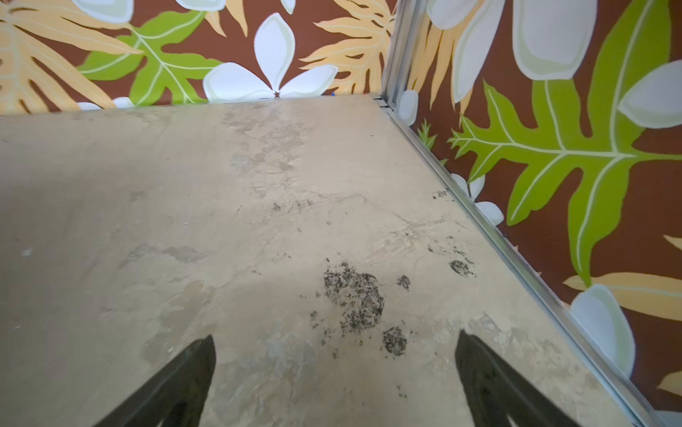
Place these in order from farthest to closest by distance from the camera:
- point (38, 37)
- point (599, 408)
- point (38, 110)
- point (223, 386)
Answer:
point (38, 110), point (38, 37), point (599, 408), point (223, 386)

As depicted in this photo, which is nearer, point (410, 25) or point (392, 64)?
point (410, 25)

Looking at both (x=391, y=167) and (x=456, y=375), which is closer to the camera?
(x=456, y=375)

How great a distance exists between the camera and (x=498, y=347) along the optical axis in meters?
0.204

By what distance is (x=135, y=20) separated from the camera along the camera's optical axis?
12.78 inches

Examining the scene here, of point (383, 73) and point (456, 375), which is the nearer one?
point (456, 375)

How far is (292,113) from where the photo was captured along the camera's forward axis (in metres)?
0.390

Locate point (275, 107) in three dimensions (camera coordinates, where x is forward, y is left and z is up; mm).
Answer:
(396, 104, 157)

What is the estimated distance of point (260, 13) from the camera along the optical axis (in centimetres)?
36.4

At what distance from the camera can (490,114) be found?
13.06 inches

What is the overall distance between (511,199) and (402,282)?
20.0cm

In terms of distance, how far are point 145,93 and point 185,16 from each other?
128mm

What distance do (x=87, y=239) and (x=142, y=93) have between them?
0.882 ft

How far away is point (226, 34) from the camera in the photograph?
367 millimetres

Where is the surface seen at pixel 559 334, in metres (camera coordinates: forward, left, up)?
(0.217, -0.180, -0.093)

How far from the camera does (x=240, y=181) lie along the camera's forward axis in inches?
11.18

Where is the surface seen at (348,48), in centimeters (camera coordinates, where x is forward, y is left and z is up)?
(43.9, -1.3, 26.8)

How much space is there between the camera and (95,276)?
0.651 feet

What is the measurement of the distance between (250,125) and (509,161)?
34.5 cm

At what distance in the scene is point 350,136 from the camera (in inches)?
14.45

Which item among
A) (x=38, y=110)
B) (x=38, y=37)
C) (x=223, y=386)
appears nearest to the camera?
(x=223, y=386)

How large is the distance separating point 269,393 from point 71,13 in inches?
18.41

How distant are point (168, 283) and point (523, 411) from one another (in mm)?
230
